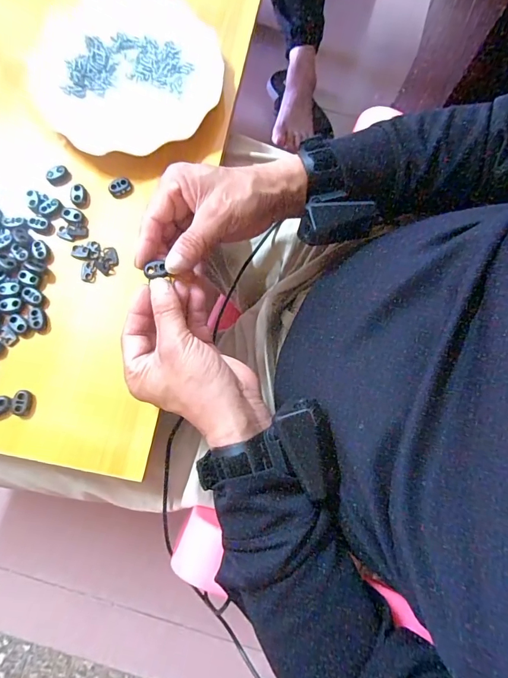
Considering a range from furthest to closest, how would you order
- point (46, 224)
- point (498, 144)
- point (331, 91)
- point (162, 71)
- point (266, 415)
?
point (331, 91), point (162, 71), point (46, 224), point (498, 144), point (266, 415)

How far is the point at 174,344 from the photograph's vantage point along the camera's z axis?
290 mm

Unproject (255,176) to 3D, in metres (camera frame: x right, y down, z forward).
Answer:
(0.001, -0.132, 0.324)

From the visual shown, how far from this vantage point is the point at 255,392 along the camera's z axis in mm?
310

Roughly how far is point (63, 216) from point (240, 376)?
0.23m

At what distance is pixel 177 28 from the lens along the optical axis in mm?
416

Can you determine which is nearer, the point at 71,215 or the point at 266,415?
the point at 266,415

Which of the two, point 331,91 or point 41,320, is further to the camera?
point 331,91

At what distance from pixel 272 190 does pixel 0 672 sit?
3.192ft

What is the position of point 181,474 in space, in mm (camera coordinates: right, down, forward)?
(-69, 130, 384)

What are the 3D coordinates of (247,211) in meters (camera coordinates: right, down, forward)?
(-0.006, -0.103, 0.324)

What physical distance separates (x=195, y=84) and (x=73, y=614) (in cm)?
89.8

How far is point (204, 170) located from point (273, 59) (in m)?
0.95

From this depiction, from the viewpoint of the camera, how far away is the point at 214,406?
0.28 meters

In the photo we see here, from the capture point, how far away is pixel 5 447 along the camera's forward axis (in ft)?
1.11

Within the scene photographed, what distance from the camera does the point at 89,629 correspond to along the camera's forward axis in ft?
2.47

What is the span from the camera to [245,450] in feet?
0.92

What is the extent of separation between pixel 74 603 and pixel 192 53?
2.987 ft

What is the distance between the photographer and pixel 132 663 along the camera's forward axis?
2.462 feet

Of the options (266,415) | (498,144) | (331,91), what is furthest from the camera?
(331,91)

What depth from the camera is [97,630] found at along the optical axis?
0.76 m

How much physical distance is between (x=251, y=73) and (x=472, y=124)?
37.39 inches

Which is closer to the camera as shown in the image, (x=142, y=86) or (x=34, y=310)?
(x=34, y=310)
